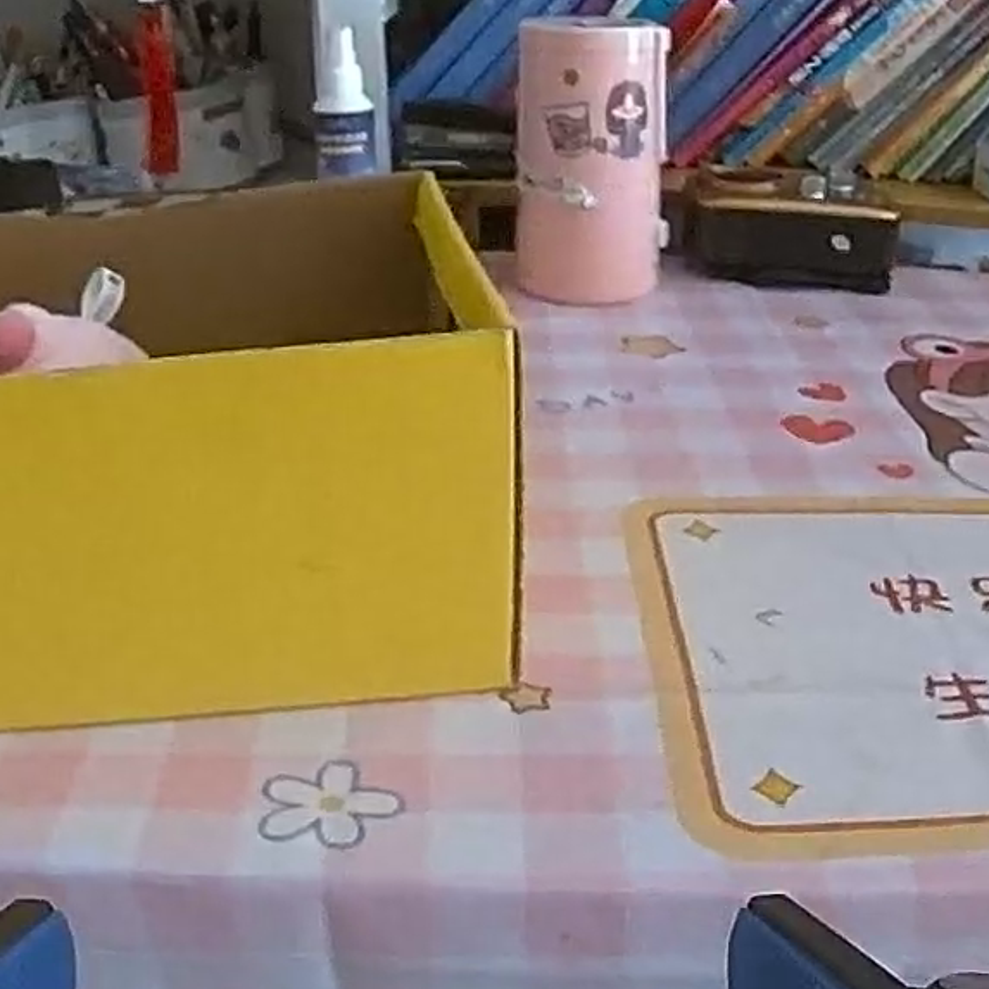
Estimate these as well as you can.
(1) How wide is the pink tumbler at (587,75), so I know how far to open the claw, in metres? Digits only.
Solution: 0.080
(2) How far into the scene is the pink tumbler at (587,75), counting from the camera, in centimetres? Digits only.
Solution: 64.1
